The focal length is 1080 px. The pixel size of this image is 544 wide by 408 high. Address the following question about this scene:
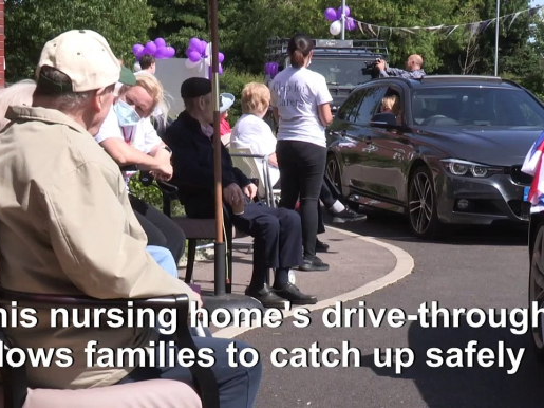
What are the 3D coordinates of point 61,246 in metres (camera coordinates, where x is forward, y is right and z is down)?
(2.95, -0.57, 0.12)

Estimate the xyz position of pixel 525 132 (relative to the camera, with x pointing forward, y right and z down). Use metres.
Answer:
(11.10, 2.62, -0.74)

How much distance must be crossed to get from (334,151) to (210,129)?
6092 millimetres

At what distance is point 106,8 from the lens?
3878 centimetres

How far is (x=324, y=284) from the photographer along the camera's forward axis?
326 inches

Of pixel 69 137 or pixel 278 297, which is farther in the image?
pixel 278 297

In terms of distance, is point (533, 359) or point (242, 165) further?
point (242, 165)

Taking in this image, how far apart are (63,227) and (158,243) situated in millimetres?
2959

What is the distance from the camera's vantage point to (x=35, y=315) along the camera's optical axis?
3.09 meters

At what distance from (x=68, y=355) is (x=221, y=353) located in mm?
570

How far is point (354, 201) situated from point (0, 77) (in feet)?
14.1

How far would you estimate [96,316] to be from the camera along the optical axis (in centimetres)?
310

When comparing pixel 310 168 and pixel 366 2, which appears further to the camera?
pixel 366 2

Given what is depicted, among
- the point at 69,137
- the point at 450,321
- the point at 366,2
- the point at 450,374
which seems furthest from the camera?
the point at 366,2

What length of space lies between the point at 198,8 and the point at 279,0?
20297 mm

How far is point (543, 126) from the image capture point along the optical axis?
38.0 ft

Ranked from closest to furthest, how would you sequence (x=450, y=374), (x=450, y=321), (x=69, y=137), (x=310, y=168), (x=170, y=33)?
(x=69, y=137) < (x=450, y=374) < (x=450, y=321) < (x=310, y=168) < (x=170, y=33)

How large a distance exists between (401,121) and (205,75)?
6.64 m

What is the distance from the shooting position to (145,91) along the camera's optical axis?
24.0 ft

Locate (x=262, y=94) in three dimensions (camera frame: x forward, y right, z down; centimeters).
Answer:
(940, -8, -95)

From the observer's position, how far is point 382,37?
49.5m

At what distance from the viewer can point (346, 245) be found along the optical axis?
10532 millimetres

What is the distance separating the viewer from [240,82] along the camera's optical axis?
50.2 m
